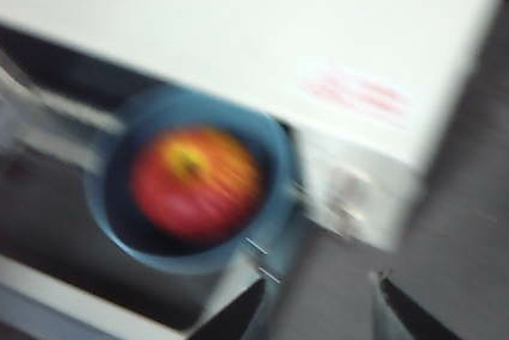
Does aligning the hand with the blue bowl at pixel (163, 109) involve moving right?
no
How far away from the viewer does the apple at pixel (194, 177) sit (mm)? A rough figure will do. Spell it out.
three hundred three millimetres
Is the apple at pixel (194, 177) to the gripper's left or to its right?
left
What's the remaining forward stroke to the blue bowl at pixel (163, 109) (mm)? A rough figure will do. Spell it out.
two hundred millimetres
